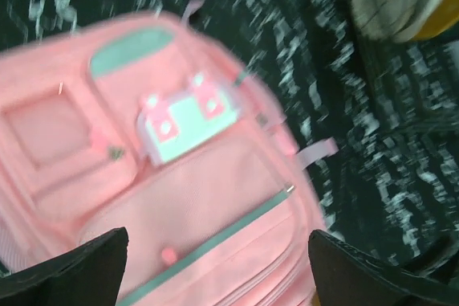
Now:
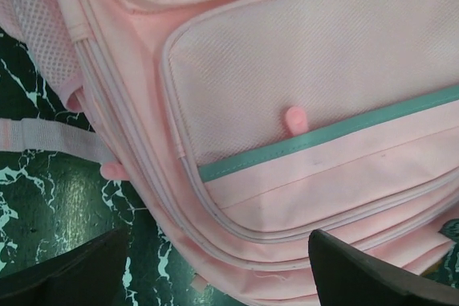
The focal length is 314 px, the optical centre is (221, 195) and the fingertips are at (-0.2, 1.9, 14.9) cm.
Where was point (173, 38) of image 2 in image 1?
[83, 230]
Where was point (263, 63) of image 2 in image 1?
[139, 229]
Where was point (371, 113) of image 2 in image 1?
[216, 236]
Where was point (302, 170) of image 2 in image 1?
[180, 286]
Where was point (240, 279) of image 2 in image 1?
out of view
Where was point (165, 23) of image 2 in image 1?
[77, 222]
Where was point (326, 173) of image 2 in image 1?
[197, 283]
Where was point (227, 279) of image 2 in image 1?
out of view
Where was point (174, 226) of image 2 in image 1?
out of view
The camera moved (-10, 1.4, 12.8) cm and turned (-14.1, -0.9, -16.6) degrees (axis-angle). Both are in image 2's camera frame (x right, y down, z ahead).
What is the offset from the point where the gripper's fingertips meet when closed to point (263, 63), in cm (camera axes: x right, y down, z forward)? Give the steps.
Same point in image 1: (139, 229)
Lens distortion: small
Without the rotation = (139, 229) rotated by (14.1, 0.9, 16.6) degrees = (148, 128)
Shift in x = 148 - 263 = -115 px
Pixels from centre = 148 - 221 = -73 px
Depth = (focal length * move right - pixels from centre * move ahead) / shift = (314 * (-10) - (-73) * 12.8) / (-115) = (-3140 - (-934.4)) / (-115) = -2205.6 / (-115) = 19.2 cm
Right of the camera = (x - centre x) * depth / focal length = (263 - 221) * 19.2 / 314 = 2.6 cm
Down from the camera = (y - centre y) * depth / focal length = (63 - 195) * 19.2 / 314 = -8.1 cm
From the fingertips = (right, down, depth) - fingertips = (2.6, -8.1, 19.2) - (-0.2, 1.9, 14.9) = (2.8, -10.0, 4.3) cm
Would closing now pinch that exact spot? no
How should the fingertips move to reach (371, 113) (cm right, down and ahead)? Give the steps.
Same point in image 1: (216, 236)
Lens distortion: small
Without the rotation = (216, 236) rotated by (14.1, 0.9, 16.6) degrees = (221, 157)
Shift in x = 221 - 371 = -150 px
Pixels from centre = 221 - 221 = 0 px
Depth = (focal length * move right - pixels from centre * move ahead) / shift = (314 * (-10) - 0 * 12.8) / (-150) = (-3140 - 0) / (-150) = -3140 / (-150) = 20.9 cm
Right of the camera = (x - centre x) * depth / focal length = (371 - 221) * 20.9 / 314 = 10.0 cm
Down from the camera = (y - centre y) * depth / focal length = (113 - 195) * 20.9 / 314 = -5.5 cm
From the fingertips = (right, down, depth) - fingertips = (10.0, -5.5, 20.9) - (-0.2, 1.9, 14.9) = (10.2, -7.4, 6.0) cm
Would closing now pinch that exact spot? no
